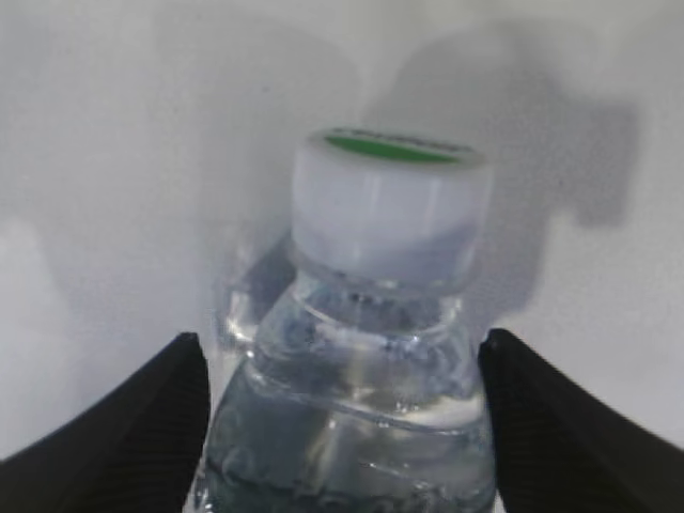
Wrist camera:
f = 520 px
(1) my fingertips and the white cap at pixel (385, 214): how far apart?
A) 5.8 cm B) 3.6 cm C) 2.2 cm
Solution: B
